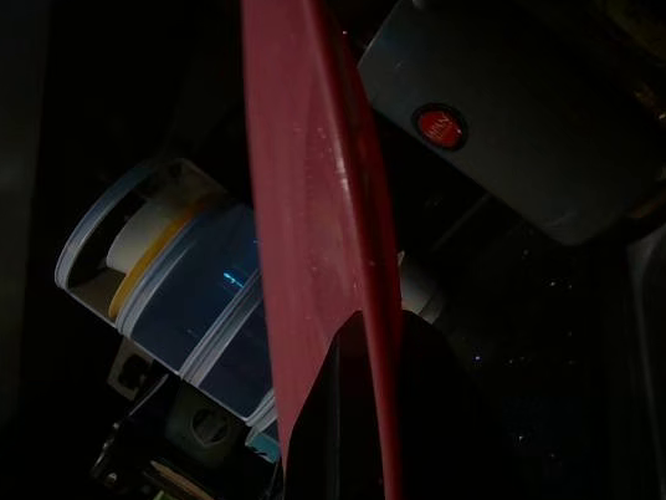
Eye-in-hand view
- Looking at this photo, what's the depth of the surface at (x=346, y=393)? Roughly is fine.
- I'd say 7 centimetres.
- Give me the depth of the surface at (x=548, y=184). Roughly is fine.
- The depth is 38 centimetres.
- Out of the surface at (x=496, y=142) and the surface at (x=209, y=265), which is closer in?
- It's the surface at (x=496, y=142).
- the depth at the surface at (x=556, y=223)? Roughly is fine.
- Estimated at 41 centimetres.
- What's the distance to the surface at (x=80, y=274) from the camera position? Roughly is fine.
- Close to 59 centimetres.
- Quick one: depth of the surface at (x=656, y=60)? Roughly is fine.
- Looks like 37 centimetres.
- What is the Euclidean distance between the surface at (x=548, y=184) and the surface at (x=209, y=265)? Roughly is fine.
- About 39 centimetres, straight-line.
